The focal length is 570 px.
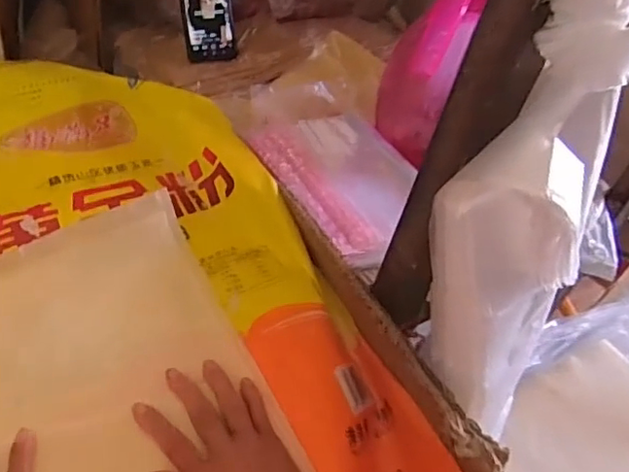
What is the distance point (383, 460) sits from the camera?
0.513 metres

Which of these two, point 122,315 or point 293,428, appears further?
point 122,315

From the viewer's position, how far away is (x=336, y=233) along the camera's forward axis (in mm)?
569

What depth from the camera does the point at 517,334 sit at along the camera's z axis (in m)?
0.448

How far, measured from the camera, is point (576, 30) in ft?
1.106

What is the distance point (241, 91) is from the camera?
72.8 centimetres

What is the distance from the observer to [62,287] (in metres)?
0.510

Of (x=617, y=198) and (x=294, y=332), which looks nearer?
(x=294, y=332)

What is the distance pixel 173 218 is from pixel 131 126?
0.187 m

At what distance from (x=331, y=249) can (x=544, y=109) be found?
23.4 centimetres

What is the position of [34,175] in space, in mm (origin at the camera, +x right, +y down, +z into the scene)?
(-309, -67, 584)

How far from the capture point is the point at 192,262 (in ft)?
1.763

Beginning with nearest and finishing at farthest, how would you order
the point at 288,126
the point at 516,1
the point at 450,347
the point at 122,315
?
the point at 516,1 → the point at 450,347 → the point at 122,315 → the point at 288,126

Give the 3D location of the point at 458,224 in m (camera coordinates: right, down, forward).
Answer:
(0.086, -0.008, 0.376)

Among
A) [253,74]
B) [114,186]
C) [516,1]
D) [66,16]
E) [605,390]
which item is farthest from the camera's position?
[605,390]

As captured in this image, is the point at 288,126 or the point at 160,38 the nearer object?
the point at 288,126

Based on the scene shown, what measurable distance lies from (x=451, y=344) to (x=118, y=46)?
2.205 feet

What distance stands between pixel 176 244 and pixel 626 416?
0.722 metres

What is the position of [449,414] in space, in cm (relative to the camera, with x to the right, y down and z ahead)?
(9.2, 12.7, 44.0)

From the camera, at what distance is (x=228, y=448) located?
0.424 m

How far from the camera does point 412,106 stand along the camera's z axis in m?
0.638

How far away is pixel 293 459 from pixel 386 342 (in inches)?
4.69

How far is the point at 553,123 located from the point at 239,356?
29.8cm
